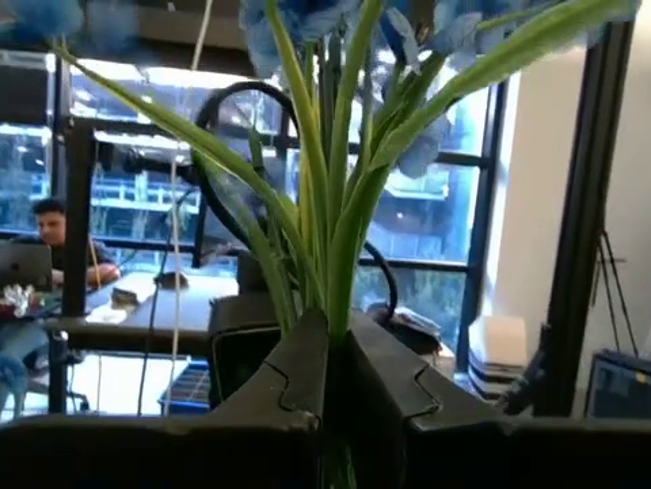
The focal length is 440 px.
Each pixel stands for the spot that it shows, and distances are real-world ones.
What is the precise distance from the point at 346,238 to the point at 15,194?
3470 mm

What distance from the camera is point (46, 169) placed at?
2.85 metres

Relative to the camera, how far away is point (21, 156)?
281.6 cm

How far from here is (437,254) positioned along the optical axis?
3455mm

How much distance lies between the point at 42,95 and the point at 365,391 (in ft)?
11.33

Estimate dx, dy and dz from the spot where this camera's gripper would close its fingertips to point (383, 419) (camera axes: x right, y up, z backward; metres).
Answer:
(0.006, -0.007, 0.041)

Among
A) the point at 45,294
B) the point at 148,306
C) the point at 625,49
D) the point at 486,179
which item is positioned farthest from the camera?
the point at 486,179

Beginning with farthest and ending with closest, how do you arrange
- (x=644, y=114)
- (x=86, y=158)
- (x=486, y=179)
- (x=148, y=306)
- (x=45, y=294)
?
(x=486, y=179) > (x=644, y=114) > (x=45, y=294) > (x=148, y=306) > (x=86, y=158)

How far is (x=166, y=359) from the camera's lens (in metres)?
0.86

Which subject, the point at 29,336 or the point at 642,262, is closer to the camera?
the point at 29,336

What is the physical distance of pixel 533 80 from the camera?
297.5cm

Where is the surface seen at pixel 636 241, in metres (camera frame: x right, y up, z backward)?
(2.002, 0.021, -2.955)

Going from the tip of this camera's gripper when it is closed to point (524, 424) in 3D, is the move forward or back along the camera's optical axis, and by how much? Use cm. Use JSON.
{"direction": "back", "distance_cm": 7.4}

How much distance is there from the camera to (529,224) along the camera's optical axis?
3044mm

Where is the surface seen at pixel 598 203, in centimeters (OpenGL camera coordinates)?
(31.2, 4.7, -52.3)

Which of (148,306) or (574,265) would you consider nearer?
(574,265)

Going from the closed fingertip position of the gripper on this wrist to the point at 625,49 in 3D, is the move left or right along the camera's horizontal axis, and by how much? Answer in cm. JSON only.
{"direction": "right", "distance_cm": 33.1}

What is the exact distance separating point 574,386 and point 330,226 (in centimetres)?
57.2

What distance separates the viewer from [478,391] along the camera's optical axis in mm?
3020

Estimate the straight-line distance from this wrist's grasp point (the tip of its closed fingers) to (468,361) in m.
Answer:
3.41

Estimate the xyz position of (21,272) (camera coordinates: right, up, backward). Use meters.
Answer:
(-1.379, -0.125, -1.882)

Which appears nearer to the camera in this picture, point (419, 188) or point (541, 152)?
point (541, 152)

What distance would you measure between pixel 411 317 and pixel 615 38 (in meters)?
2.88

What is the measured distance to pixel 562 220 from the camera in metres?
0.55

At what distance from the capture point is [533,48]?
9.1 centimetres

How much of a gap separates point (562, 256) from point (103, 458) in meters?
0.59

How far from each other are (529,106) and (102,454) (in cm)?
338.3
